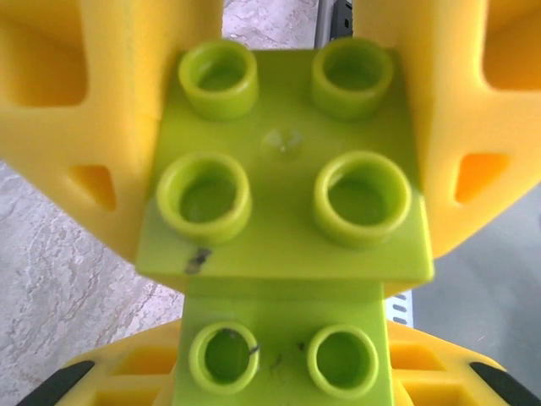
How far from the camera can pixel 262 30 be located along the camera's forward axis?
1.072ft

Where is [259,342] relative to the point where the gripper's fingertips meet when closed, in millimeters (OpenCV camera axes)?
(-3, -16, -48)

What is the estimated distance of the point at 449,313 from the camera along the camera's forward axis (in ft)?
1.097

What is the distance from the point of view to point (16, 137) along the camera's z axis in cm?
3.4

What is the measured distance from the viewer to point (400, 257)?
0.035 meters

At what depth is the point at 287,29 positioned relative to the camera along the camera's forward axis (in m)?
0.348

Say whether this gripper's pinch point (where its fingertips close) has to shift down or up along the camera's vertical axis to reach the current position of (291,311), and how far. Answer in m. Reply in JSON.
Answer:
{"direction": "up", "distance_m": 0.020}

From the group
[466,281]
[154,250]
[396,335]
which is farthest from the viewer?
[466,281]

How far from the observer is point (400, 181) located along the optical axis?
34 millimetres

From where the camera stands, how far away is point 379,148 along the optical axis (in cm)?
3.9

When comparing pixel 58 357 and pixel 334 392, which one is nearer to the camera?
pixel 334 392

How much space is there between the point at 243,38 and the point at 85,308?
0.849 feet

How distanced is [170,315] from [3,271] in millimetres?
87

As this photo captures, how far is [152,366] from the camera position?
0.063 metres

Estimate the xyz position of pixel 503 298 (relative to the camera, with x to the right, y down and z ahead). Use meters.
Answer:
(0.278, 0.115, 0.398)

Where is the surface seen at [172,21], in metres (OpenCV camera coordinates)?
(-0.012, -0.021, 0.038)

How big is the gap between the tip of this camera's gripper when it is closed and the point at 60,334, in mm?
136

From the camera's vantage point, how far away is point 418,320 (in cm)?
30.8

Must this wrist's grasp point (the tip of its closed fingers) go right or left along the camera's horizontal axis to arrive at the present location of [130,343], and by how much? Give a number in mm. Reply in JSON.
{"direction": "left", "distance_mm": 31}

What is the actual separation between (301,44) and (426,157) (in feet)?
1.172

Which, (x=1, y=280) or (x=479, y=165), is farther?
(x=1, y=280)

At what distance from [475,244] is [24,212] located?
1.465 ft

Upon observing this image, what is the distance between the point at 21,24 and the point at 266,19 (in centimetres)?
34.6

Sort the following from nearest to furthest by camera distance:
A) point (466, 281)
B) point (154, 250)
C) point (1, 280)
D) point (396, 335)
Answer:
1. point (154, 250)
2. point (396, 335)
3. point (1, 280)
4. point (466, 281)

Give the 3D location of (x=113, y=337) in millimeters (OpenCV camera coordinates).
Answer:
(-87, 73, 178)

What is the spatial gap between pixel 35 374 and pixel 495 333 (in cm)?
42.2

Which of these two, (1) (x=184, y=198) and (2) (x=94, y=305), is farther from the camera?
(2) (x=94, y=305)
